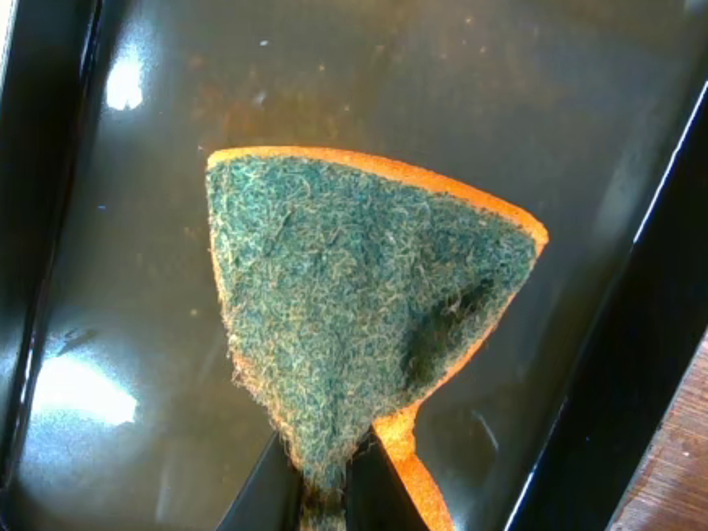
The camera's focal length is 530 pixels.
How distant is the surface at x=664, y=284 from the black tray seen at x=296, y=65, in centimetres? 12.6 centimetres.
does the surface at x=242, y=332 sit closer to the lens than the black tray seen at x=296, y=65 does Yes.
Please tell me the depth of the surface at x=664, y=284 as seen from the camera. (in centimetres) 16.0 centimetres.
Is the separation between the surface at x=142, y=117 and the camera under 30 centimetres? Yes.
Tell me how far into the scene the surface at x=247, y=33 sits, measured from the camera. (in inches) 5.7 inches.
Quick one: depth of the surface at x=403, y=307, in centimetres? 8.4 centimetres.
